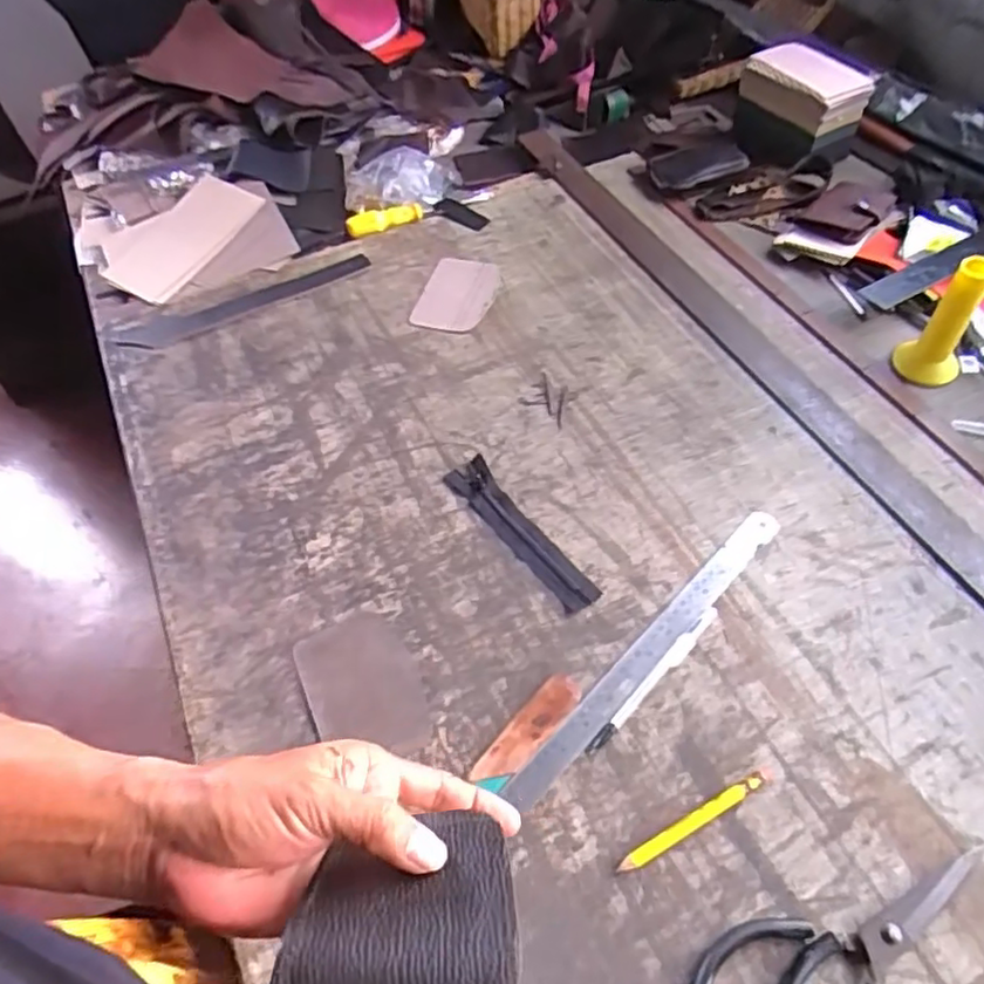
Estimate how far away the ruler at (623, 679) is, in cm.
58.5
